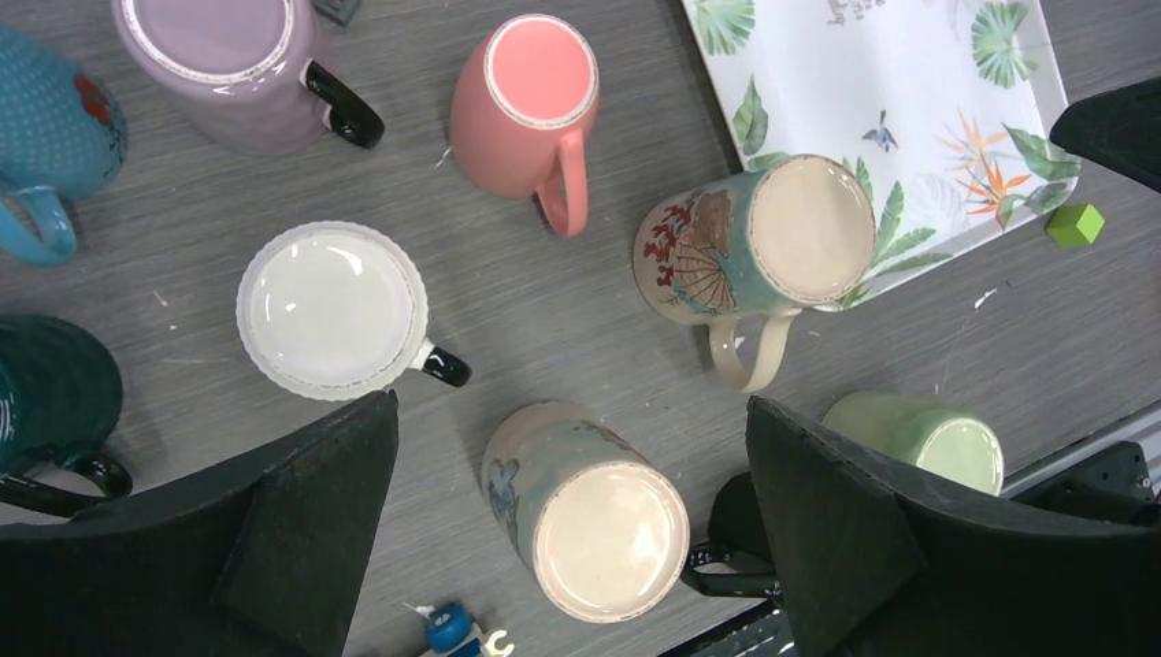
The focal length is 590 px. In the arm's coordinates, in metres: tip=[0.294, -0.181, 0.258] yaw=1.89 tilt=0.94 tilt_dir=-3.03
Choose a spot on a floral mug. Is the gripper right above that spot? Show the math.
Floral mug: pixel (62, 122)
Spot straight below the gripper: (476, 376)
Offset right in the image ≈ -0.205 m
Offset up in the image ≈ 0.126 m
Image right, in the arm's axes = (cos(yaw), sin(yaw)) = (cos(1.89), sin(1.89)) = (-0.314, 0.949)
Image up, in the arm's axes = (-sin(yaw), cos(yaw)) = (-0.949, -0.314)
Move = offset right * image right + offset up * image up = -0.205 * (-0.314, 0.949) + 0.126 * (-0.949, -0.314) = (-0.055, -0.234) m
Target = tip + move = (0.294, -0.181) + (-0.055, -0.234) = (0.239, -0.415) m
Distance to move = sqrt((-0.055)^2 + (-0.234)^2) = 0.240 m
Lined up (within 0.02 m)? 0.240 >= 0.02, so no
